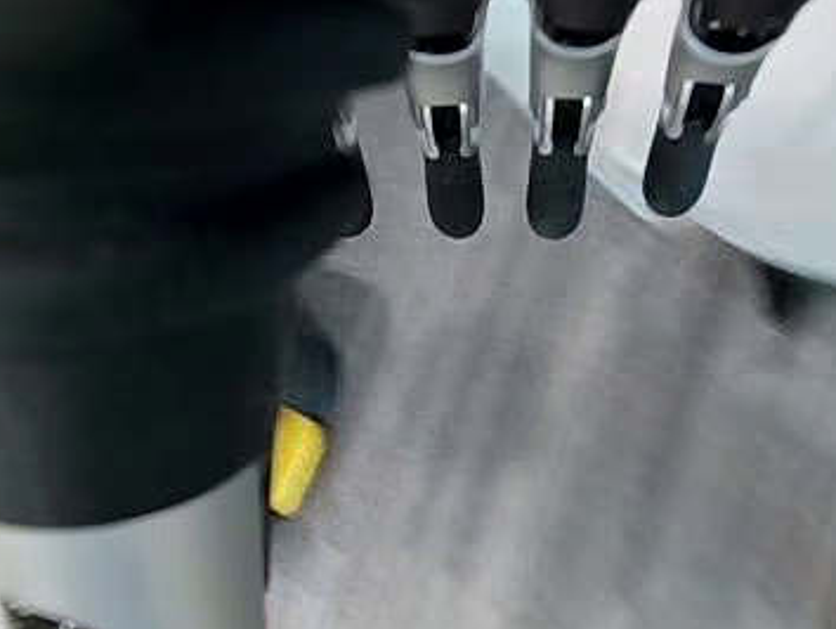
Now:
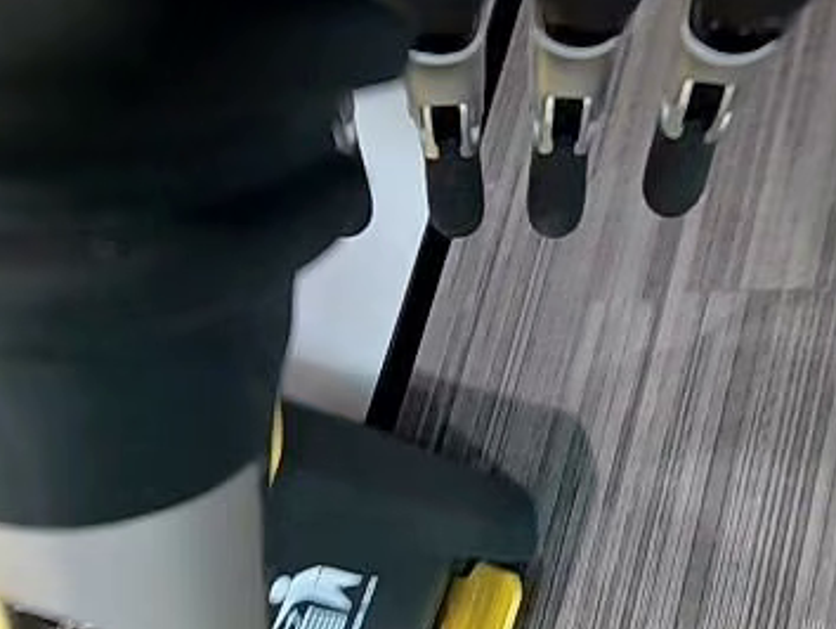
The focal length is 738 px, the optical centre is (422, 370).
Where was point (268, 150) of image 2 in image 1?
on the gripper
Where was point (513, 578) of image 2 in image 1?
[317, 424]
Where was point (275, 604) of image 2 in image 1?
hidden
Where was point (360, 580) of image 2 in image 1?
hidden
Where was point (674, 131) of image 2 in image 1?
on the gripper
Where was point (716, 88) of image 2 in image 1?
on the gripper
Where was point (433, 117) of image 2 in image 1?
on the gripper
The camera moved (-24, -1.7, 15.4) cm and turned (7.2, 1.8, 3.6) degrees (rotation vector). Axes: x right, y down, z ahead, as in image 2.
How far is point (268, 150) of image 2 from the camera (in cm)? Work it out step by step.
Match in image 1: it moves with the camera, so can't triangulate
Depth by eye ~ 6.2 cm
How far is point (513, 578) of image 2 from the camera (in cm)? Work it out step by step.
Match in image 1: (317, 424)
Lens distortion: small
Corrected for the turn = (317, 424) rotated by (-7.2, -1.8, -3.6) degrees = (298, 527)
Parallax in x = 298 - 513 = -215 px
Pixels from centre = 298 - 422 = -124 px
Depth = (focal length * move right - pixels from centre * move ahead) / parallax = (738 * (-24) - (-124) * 15.4) / (-215) = (-17712 - (-1909.6)) / (-215) = -15802.4 / (-215) = 73.5 cm
